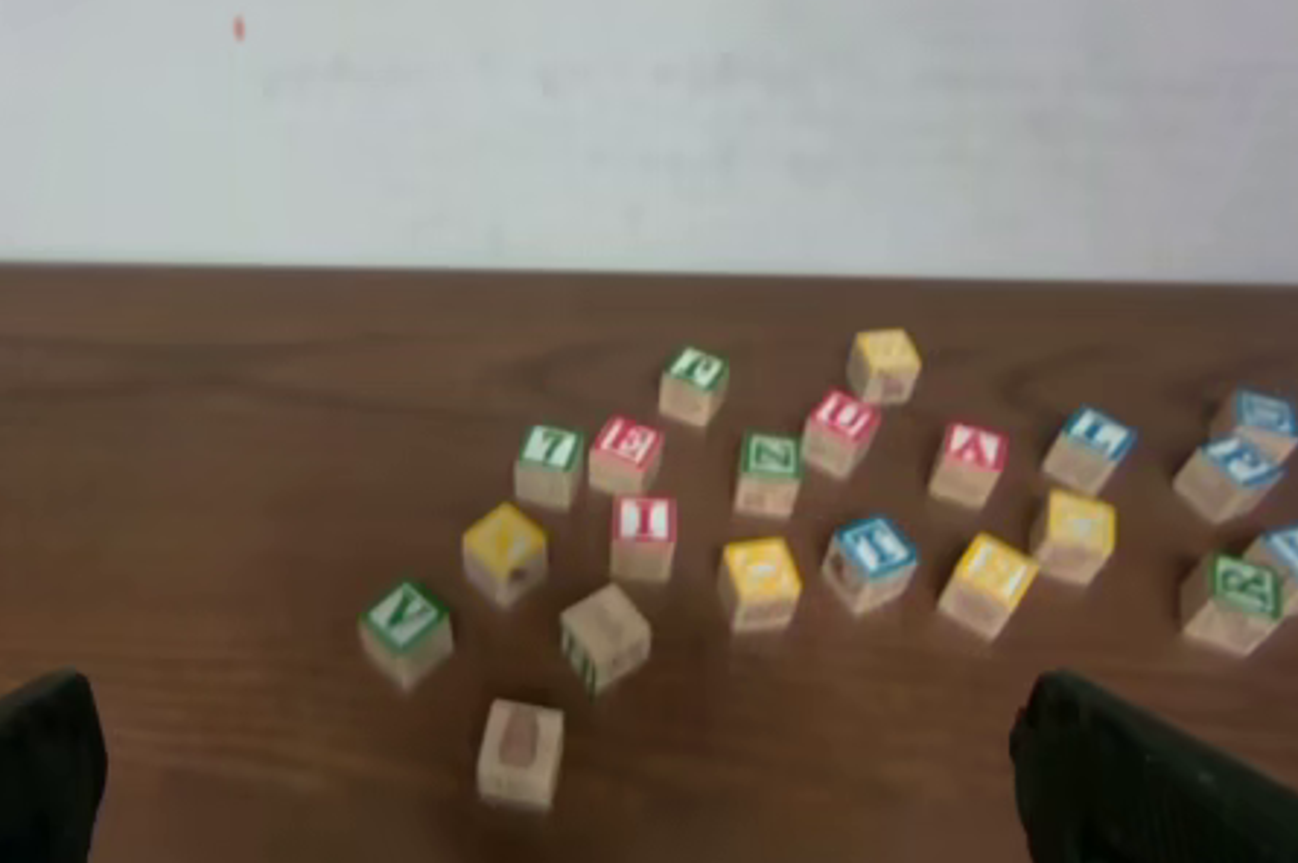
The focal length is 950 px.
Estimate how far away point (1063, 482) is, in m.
0.51
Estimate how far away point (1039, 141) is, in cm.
56.5
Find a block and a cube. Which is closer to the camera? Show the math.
Block: at (520, 756), depth: about 38.0 cm
Cube: at (605, 625), depth: about 42.1 cm
Comparison: 38.0 < 42.1
Answer: block
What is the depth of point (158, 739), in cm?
41.7
